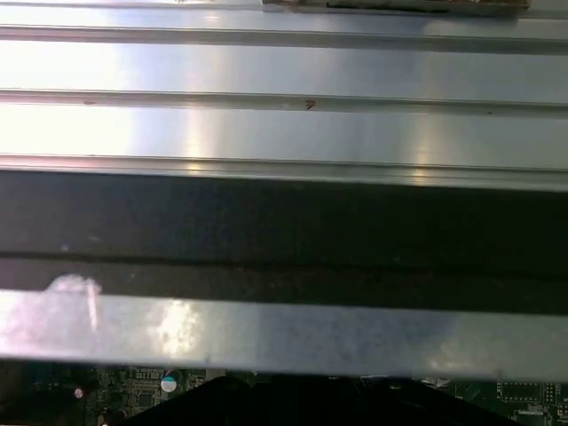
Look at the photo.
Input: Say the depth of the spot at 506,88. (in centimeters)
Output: Somewhere near 21.4 cm.
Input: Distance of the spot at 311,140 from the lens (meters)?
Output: Estimated at 0.216 m.
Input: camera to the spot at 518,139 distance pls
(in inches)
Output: Depth: 8.4 in.
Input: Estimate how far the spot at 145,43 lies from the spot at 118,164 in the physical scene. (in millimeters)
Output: roughly 76 mm
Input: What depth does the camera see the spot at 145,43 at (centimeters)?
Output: About 21.4 cm from the camera.
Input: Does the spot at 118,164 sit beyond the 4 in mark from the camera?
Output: Yes
